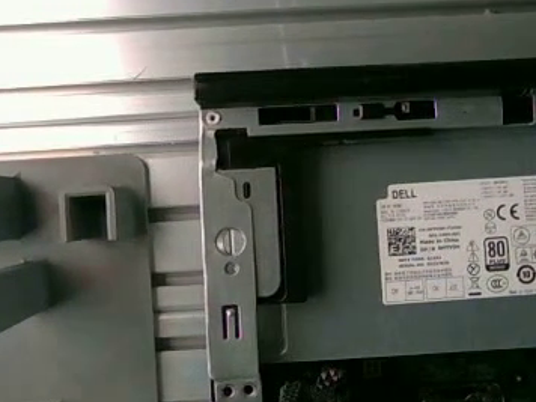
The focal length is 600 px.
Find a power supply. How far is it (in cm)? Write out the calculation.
Pixel: (470, 259)
Edges: (425, 133), (439, 351)
Size in pixels = √((439 - 425)² + (351 - 133)²) = 218 px
Physical size ≈ 7.8 cm
Depth = focal length · physical size / size in pixels = 600 · 7.8 / 218 = 21.5 cm
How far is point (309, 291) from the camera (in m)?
0.21
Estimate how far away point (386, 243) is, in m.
0.21
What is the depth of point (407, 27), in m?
0.37
